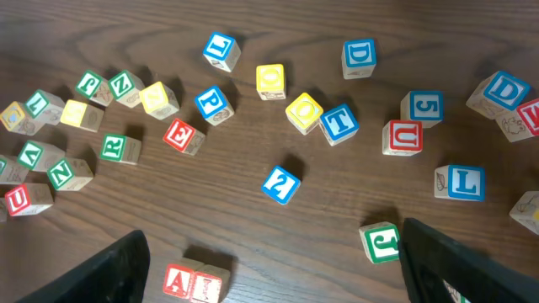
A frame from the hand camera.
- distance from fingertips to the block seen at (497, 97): 11.0 inches
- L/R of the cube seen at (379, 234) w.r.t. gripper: right
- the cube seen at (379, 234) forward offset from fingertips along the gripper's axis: 4.9 inches
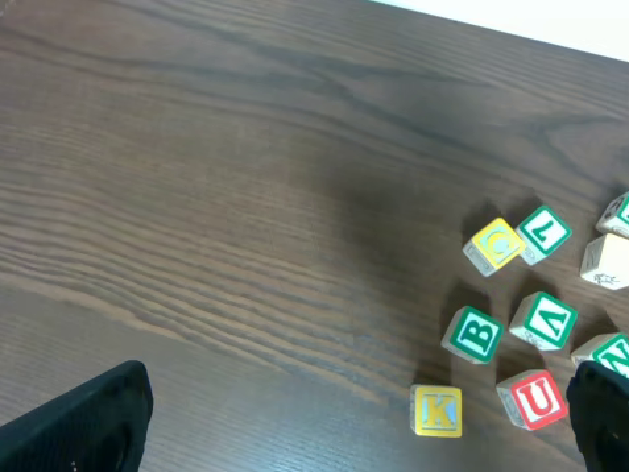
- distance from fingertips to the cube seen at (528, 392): 9.0 inches
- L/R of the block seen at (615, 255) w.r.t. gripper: right
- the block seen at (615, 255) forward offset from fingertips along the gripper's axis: 7.9 inches
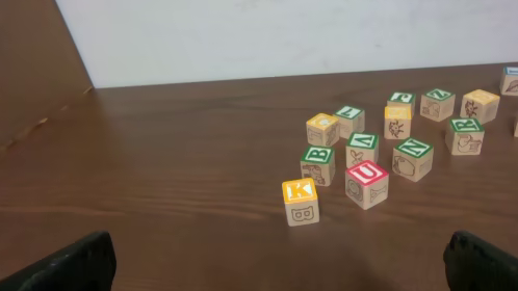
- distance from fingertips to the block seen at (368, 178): 9.2 inches
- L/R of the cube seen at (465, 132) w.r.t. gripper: right
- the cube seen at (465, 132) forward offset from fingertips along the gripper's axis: 9.7 inches
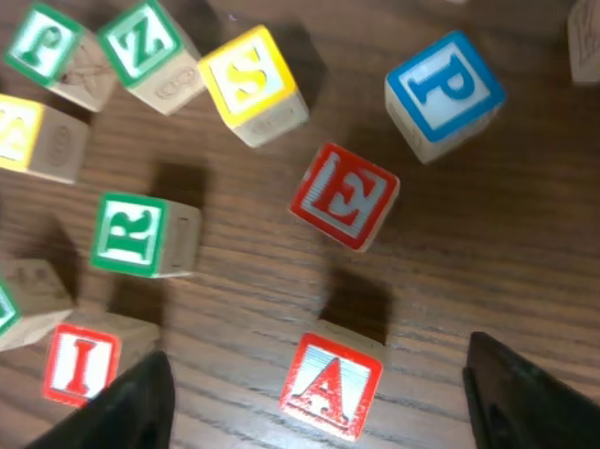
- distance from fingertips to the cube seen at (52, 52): 6.7 inches
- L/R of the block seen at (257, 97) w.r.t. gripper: left
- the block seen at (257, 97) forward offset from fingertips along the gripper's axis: 3.5 inches
